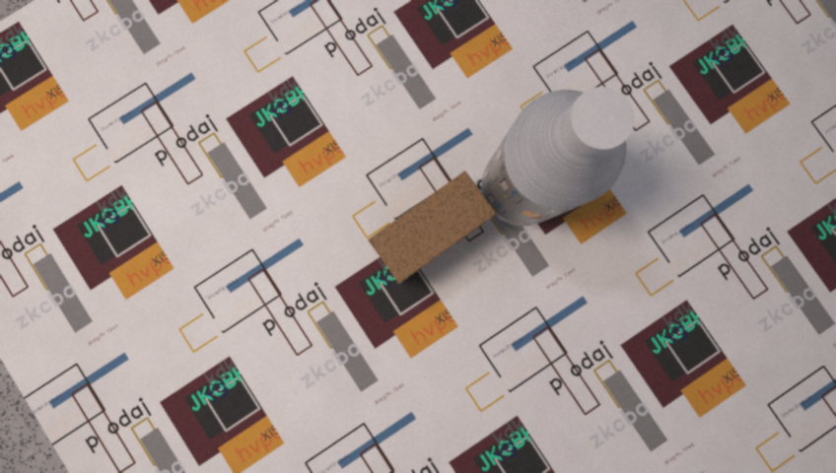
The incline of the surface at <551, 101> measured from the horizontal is 61 deg.
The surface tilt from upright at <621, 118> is 90 deg.
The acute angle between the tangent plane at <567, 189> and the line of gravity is 29 deg.
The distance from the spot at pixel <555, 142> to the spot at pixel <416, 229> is 13 centimeters.
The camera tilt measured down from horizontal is 86 deg.
